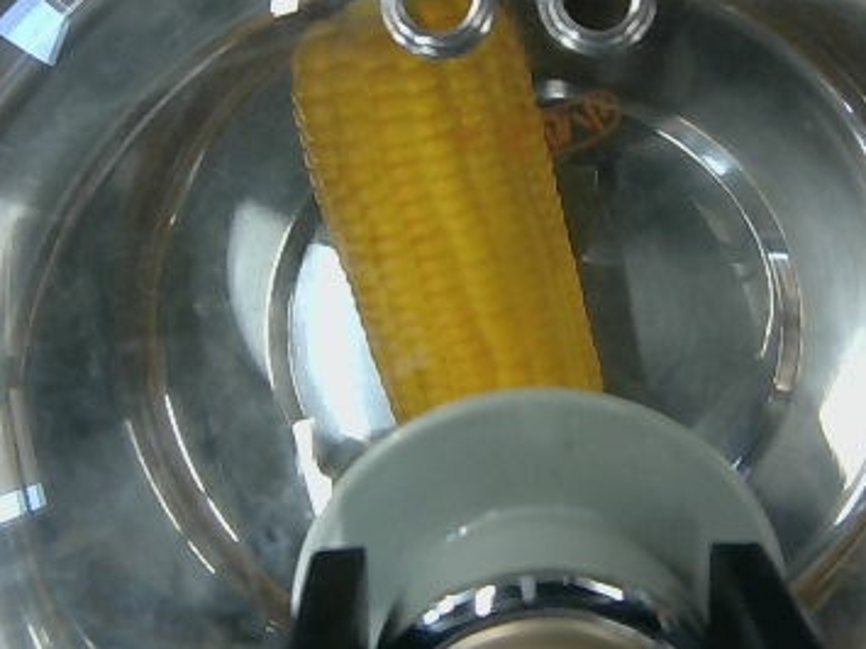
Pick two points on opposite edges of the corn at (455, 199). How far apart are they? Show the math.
Physical span ≈ 4.7 cm
Edges: (330, 230), (551, 177)
Span in pixels = sqrt((551 - 330)^2 + (230 - 177)^2) = 227 px
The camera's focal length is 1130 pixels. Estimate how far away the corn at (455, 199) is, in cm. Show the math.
Distance = focal length * physical span / span in pixels = 1130 * 4.7 / 227 = 23.4 cm
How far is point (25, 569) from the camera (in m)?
0.212
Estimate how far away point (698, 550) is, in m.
0.152
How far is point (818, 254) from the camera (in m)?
0.274
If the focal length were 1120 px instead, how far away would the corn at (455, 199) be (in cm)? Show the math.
Distance = focal length * physical span / span in pixels = 1120 * 4.7 / 227 = 23.2 cm
